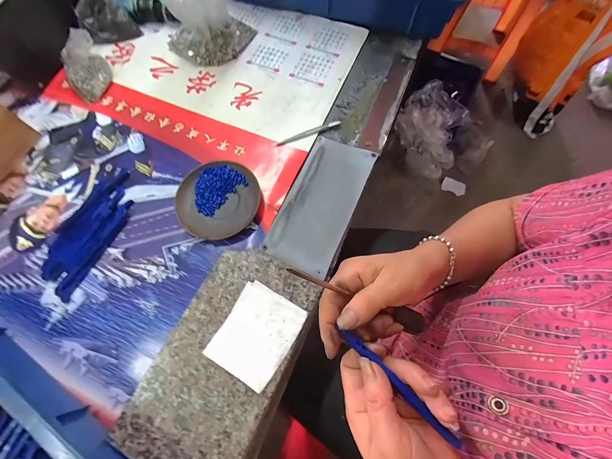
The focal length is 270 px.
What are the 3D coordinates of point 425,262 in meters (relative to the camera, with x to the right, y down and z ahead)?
(0.113, 0.032, 0.257)

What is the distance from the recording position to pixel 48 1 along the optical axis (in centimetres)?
42.7

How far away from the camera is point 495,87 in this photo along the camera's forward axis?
1399 mm

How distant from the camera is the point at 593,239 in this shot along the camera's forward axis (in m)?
0.215

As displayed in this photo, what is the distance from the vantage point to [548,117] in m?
1.145

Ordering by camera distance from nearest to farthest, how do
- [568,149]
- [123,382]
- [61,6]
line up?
[123,382], [61,6], [568,149]

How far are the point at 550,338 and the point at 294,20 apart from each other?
0.598 meters

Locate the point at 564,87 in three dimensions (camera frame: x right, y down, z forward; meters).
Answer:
(0.995, -0.545, 1.043)

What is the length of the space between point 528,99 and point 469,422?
4.489ft

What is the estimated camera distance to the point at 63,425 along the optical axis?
25.3cm

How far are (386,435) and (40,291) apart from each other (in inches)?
17.24

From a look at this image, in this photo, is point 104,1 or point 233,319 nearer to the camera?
point 233,319

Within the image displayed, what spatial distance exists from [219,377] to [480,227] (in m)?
0.359

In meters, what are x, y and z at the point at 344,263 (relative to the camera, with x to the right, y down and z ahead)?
(0.036, 0.032, 0.257)

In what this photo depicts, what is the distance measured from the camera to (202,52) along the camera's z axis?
1.526 feet

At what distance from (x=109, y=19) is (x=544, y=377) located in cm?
76.4

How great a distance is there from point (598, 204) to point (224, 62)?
0.536 m

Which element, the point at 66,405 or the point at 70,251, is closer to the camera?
the point at 66,405

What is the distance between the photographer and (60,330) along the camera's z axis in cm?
33.6

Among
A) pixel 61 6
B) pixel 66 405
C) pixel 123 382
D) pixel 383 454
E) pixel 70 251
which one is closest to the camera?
pixel 383 454

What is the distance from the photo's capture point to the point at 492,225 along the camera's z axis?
343 millimetres

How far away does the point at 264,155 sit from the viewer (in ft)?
1.346

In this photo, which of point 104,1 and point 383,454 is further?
point 104,1
